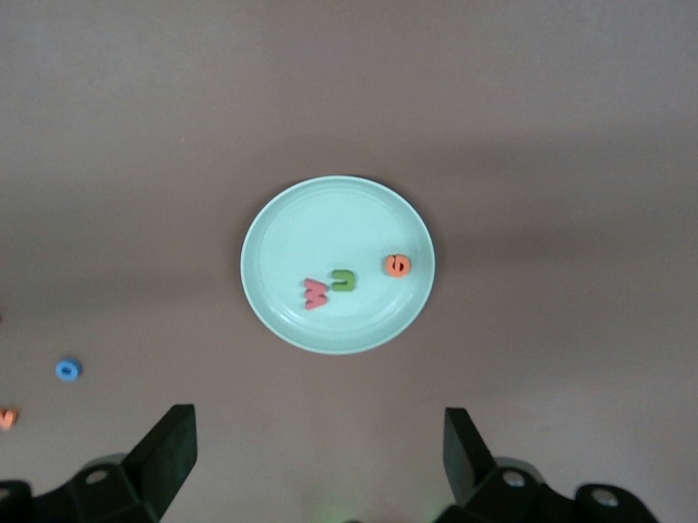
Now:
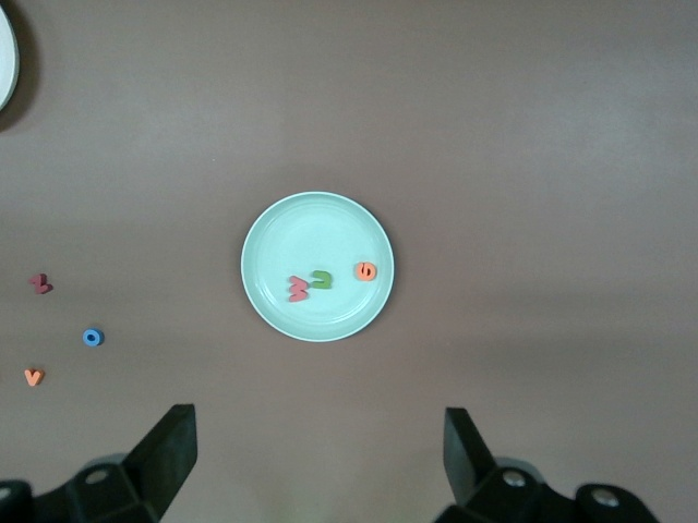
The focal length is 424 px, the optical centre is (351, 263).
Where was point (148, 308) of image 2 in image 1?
[131, 331]
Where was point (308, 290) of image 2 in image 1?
[327, 294]
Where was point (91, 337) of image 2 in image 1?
[66, 369]
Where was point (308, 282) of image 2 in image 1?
[326, 285]
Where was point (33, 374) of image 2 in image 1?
[5, 414]
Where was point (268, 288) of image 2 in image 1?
[277, 295]
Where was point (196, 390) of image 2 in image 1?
[206, 412]
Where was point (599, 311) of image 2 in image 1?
[671, 284]
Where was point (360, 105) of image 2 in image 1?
[379, 46]
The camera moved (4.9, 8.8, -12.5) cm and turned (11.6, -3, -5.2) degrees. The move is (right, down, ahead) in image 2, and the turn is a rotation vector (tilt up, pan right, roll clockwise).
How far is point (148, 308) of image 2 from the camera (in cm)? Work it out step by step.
Same point in image 1: (131, 331)
Lens distortion: small
With the camera's turn undone = (131, 331) rotated by (-11.6, 3, 5.2) degrees = (139, 400)
Shift in y = 400 - 308 = 92 px
Pixels from centre = 400 - 263 = 137 px
Depth = (focal length * move down - pixels from centre * move ahead) / shift = (424 * 8.8 - 137 * (-12.5)) / 92 = (3731.2 - (-1712.5)) / 92 = 5443.7 / 92 = 59.2 cm
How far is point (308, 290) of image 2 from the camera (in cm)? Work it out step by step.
Same point in image 1: (327, 294)
Lens distortion: small
With the camera's turn undone = (327, 294) rotated by (-11.6, 3, 5.2) degrees = (342, 381)
Shift in y = 381 - 290 = 91 px
Pixels from centre = 381 - 263 = 118 px
Depth = (focal length * move down - pixels from centre * move ahead) / shift = (424 * 8.8 - 118 * (-12.5)) / 91 = (3731.2 - (-1475)) / 91 = 5206.2 / 91 = 57.2 cm
